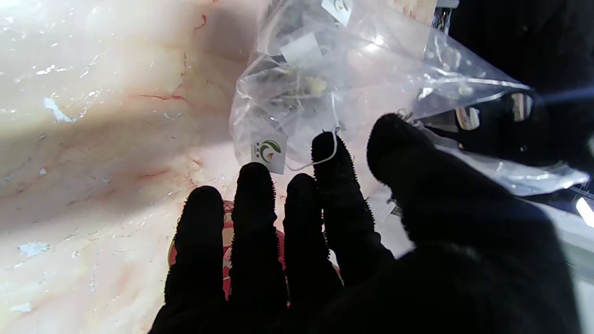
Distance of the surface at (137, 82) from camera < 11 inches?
yep
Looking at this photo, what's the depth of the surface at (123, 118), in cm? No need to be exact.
19 centimeters or so.
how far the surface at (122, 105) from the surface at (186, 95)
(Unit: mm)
Just about 54 millimeters.
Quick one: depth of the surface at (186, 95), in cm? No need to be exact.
23 centimeters, roughly.
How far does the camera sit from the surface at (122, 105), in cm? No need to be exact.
19 centimeters from the camera.
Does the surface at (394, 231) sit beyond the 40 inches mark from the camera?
nope
